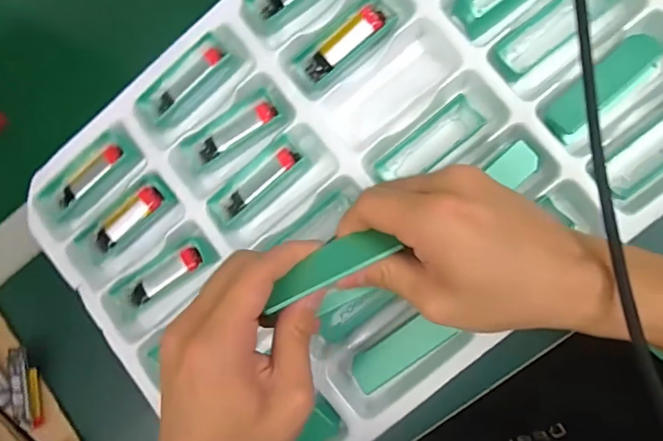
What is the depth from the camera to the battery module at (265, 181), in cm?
34.8
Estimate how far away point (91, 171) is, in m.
0.37
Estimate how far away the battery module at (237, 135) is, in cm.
35.3
